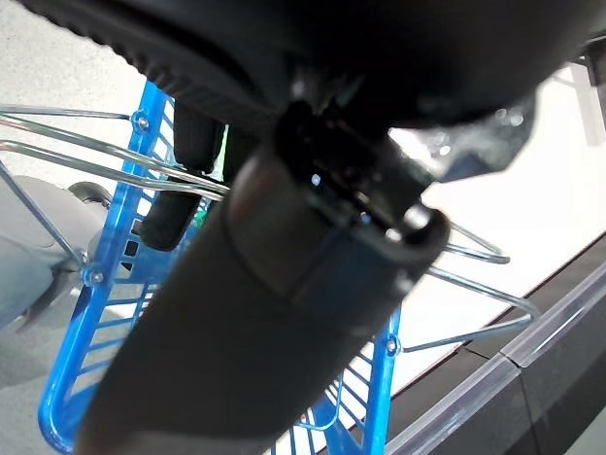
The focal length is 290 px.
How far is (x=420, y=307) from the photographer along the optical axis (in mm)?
617

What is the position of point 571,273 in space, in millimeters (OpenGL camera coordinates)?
(705, -121, -737)

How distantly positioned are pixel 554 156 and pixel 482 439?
29.51 inches

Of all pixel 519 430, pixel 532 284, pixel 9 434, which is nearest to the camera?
pixel 9 434

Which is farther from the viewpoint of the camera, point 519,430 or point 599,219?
point 599,219

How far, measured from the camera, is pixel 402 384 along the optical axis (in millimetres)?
593

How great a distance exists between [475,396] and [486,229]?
375 mm

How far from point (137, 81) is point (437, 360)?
2.551ft

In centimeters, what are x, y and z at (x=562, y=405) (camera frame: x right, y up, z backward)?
(56.7, -38.8, -59.1)

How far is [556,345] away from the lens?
58.2cm

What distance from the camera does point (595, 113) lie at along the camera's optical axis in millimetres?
872

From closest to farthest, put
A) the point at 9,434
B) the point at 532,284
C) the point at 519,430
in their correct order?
1. the point at 9,434
2. the point at 519,430
3. the point at 532,284

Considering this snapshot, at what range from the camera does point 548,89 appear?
2.601ft

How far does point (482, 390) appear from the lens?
52.8cm

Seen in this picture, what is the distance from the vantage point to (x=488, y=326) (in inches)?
26.91

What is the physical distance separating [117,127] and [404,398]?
0.71m

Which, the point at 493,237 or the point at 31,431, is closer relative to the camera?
the point at 31,431

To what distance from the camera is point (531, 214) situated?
2.474 ft

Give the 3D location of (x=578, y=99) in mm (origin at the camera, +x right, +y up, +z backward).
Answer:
(811, 376, -841)

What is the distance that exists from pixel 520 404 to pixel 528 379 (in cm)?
5.2

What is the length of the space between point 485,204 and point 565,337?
1.088ft

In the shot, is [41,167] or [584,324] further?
[584,324]

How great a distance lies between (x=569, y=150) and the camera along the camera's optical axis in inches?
32.27
